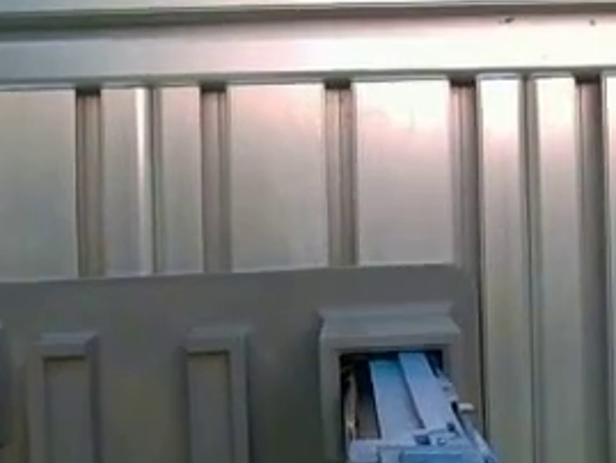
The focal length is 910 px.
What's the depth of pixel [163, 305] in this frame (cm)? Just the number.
28.1
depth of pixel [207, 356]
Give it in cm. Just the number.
27.5
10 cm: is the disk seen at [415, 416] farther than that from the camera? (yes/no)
Yes.
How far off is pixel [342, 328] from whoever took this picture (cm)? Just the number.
25.6
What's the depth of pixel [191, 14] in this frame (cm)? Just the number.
28.4
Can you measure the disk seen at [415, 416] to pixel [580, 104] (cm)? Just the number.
13.8
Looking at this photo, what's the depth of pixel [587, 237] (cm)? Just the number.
28.3
